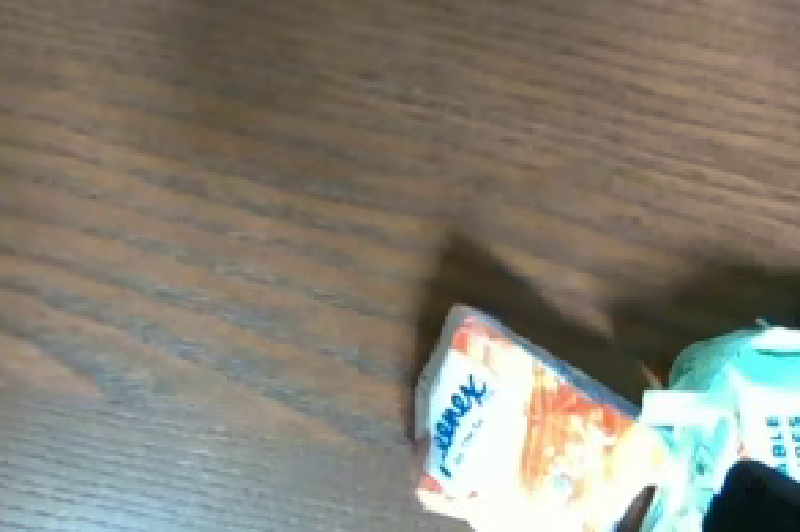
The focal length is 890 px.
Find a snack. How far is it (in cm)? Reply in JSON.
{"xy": [533, 443], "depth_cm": 21.6}
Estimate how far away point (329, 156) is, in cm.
26.4
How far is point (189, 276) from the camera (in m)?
0.260
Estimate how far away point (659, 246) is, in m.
0.263
